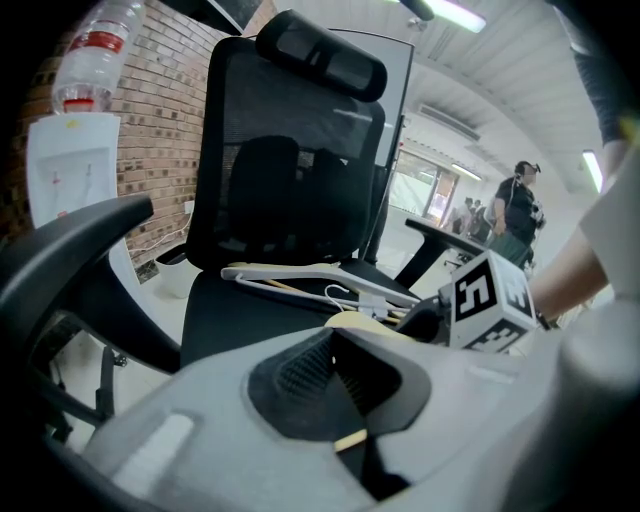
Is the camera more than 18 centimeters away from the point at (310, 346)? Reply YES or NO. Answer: NO
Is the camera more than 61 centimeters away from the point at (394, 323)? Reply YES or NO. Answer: NO
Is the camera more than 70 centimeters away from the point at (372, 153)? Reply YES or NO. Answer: NO
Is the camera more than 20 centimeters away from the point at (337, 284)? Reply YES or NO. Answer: YES
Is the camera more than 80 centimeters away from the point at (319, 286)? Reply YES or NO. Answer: NO
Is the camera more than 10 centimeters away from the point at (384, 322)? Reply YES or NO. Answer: YES
